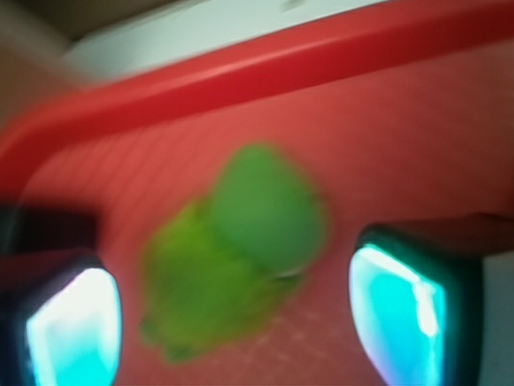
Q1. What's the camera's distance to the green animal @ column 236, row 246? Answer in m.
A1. 0.113 meters

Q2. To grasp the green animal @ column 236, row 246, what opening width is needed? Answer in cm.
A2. 4.8 centimeters

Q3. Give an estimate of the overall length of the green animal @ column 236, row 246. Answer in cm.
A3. 8.2 centimeters

